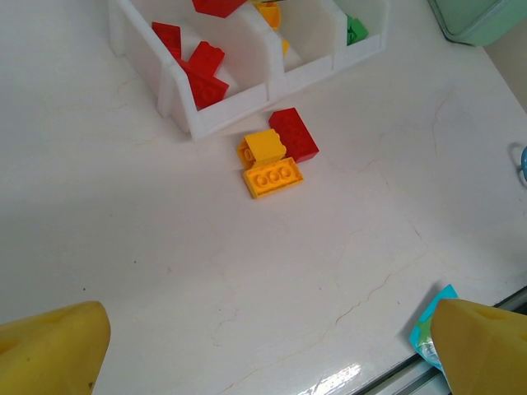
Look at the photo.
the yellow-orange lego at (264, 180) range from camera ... 35.1 centimetres
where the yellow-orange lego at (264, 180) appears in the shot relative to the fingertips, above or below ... above
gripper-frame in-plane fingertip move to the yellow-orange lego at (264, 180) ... left: 0.3 centimetres, then down: 6.4 centimetres
